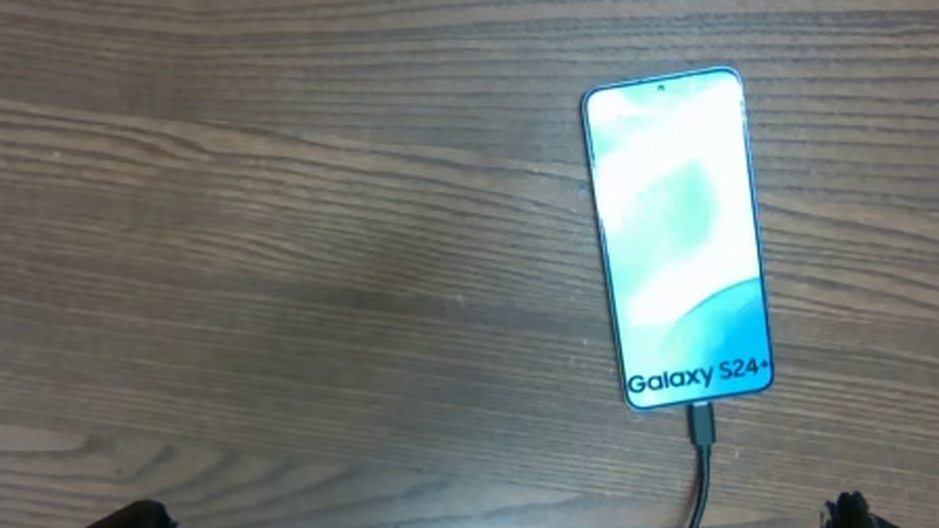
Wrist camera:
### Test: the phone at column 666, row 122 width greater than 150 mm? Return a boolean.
False

